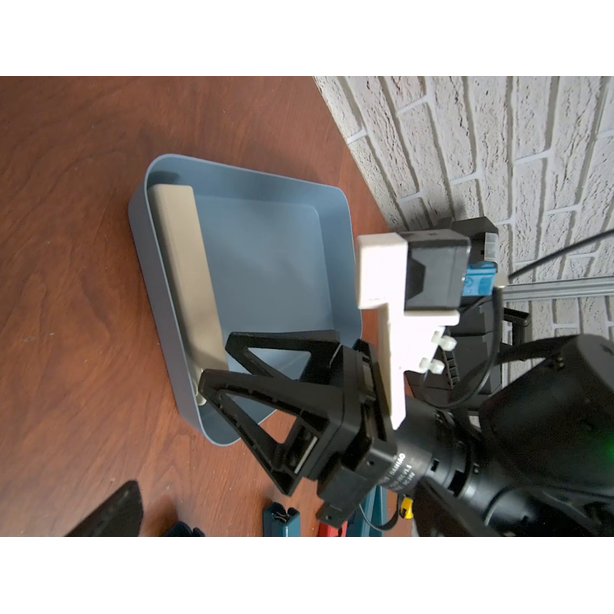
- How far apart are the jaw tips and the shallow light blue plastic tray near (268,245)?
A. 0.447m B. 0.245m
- B
